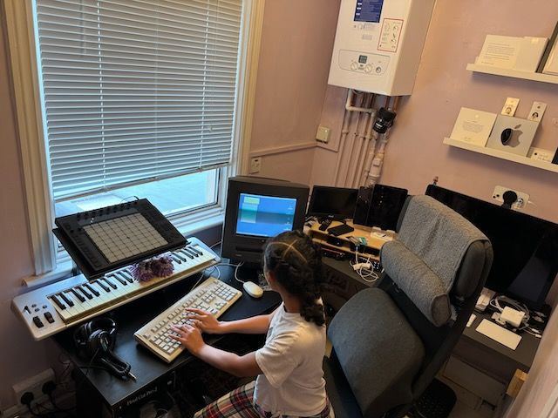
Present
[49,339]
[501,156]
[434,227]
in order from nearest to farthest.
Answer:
[434,227] → [49,339] → [501,156]

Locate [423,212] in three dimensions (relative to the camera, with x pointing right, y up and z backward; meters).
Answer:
(0.45, -0.01, -1.20)

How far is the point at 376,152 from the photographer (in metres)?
2.39

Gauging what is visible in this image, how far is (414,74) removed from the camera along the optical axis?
2115 mm

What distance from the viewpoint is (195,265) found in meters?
1.59

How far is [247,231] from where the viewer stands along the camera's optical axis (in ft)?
5.91

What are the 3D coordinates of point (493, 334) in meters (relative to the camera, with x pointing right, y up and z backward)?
(0.93, -0.54, -1.66)

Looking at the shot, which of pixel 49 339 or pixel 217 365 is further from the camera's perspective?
pixel 49 339

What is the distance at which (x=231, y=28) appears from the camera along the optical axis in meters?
1.81

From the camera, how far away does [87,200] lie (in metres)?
1.71

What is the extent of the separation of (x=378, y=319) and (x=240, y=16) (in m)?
1.48

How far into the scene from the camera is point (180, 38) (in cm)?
163

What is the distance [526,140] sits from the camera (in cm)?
181

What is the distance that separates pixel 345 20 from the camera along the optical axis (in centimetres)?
204

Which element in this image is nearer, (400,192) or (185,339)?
(185,339)

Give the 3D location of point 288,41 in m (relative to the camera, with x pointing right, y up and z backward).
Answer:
(0.05, 0.89, -2.05)

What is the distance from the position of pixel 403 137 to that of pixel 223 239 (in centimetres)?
123

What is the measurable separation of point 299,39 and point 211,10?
1.94ft

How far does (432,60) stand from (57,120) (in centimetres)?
182

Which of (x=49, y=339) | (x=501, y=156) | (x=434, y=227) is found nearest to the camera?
(x=434, y=227)

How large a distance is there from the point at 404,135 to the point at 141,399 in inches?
73.9

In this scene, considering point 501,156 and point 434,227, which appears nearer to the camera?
point 434,227

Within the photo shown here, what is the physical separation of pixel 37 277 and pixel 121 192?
521mm
